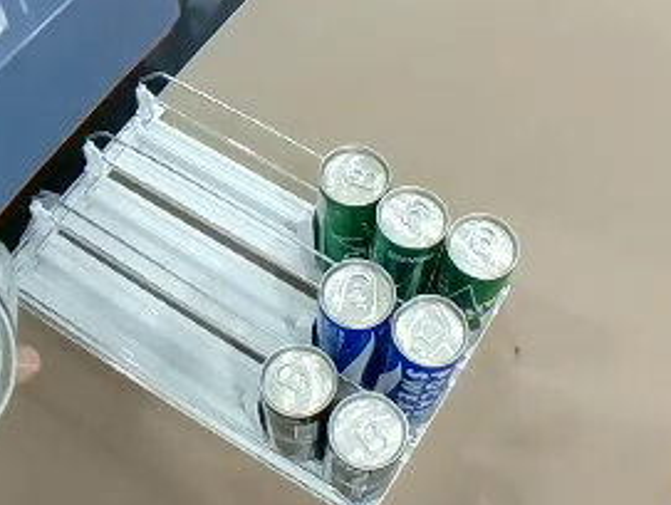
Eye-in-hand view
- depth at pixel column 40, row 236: 0.752m
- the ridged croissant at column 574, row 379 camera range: Not visible
